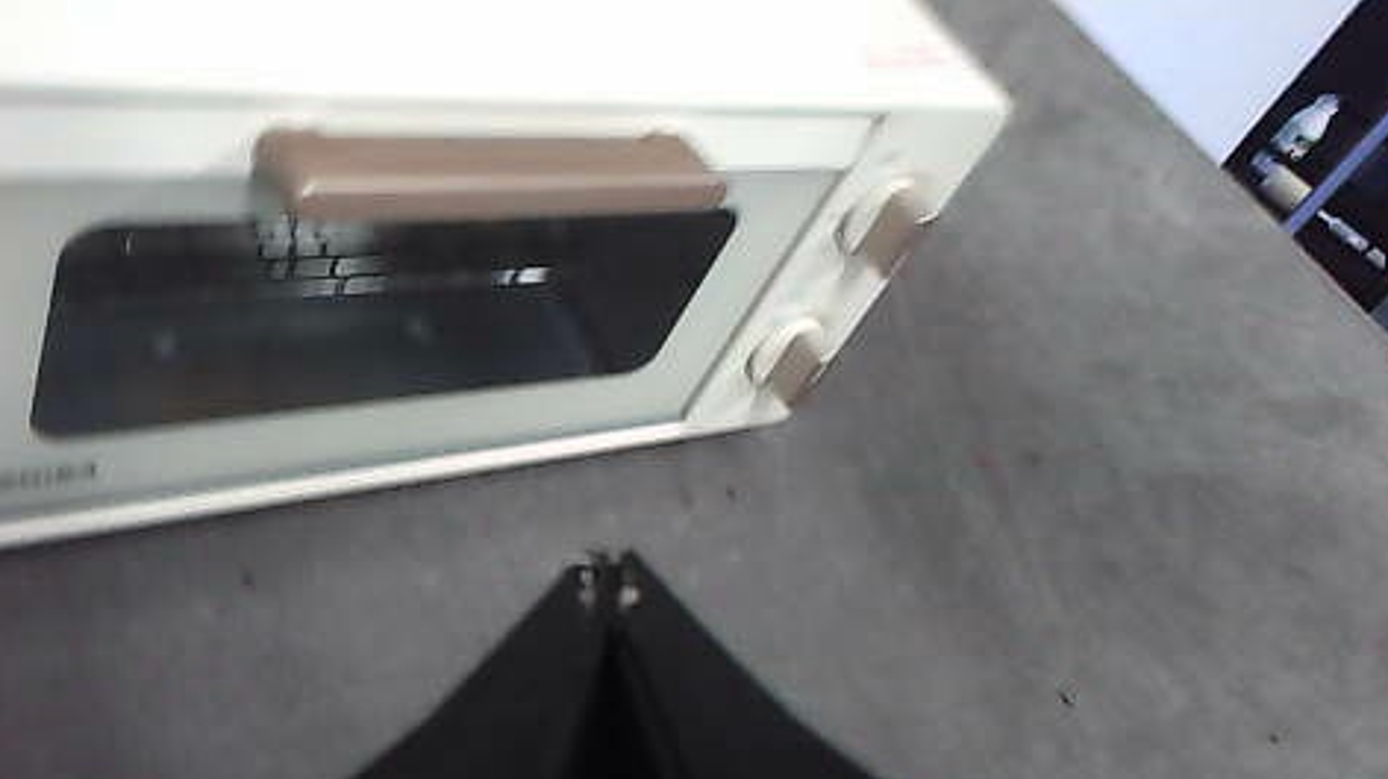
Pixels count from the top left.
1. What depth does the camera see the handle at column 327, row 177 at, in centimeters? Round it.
32 centimeters.
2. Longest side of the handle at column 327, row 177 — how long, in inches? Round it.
5 inches.
